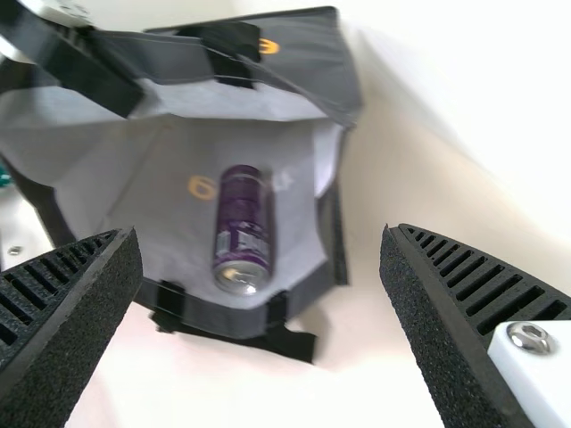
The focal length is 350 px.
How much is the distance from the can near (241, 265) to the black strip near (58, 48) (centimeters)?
21.9 cm
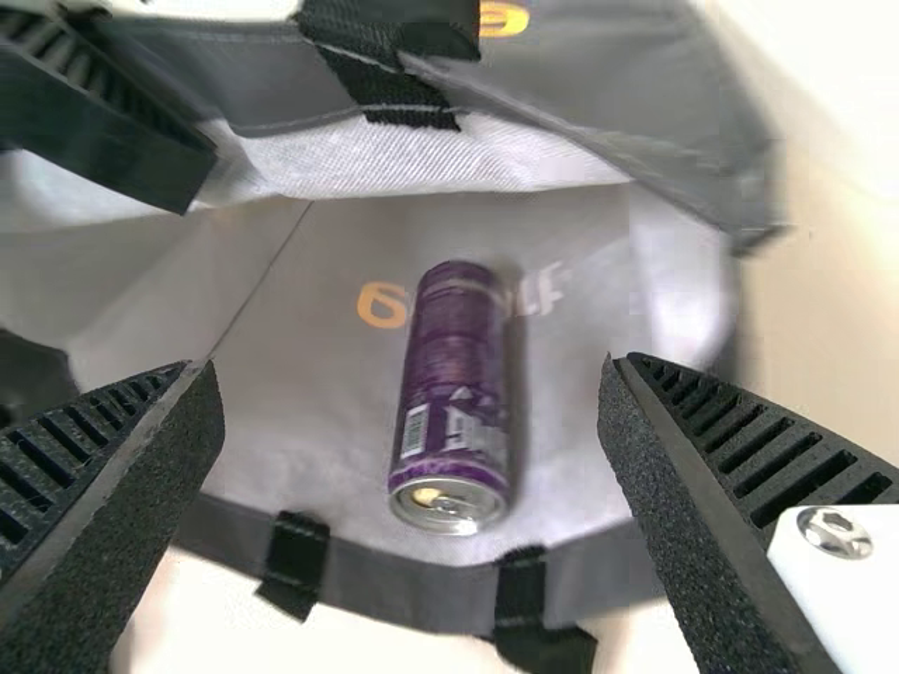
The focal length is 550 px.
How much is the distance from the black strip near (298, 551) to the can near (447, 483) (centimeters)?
7.6 cm
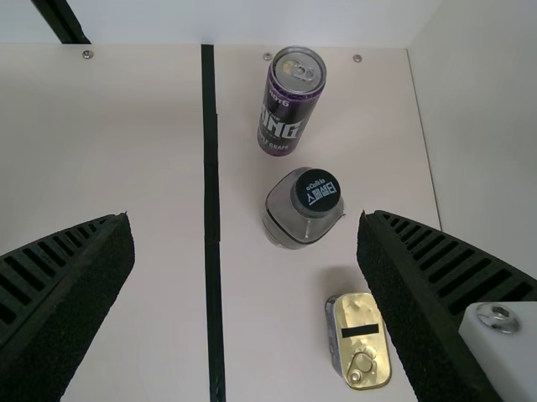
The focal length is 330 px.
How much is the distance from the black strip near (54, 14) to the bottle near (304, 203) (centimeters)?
41.4 cm
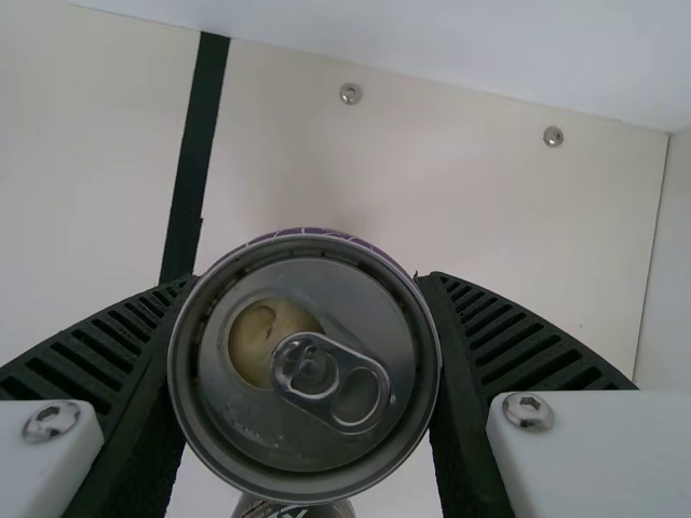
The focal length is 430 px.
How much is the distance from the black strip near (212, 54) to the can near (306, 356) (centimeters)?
24.2 cm
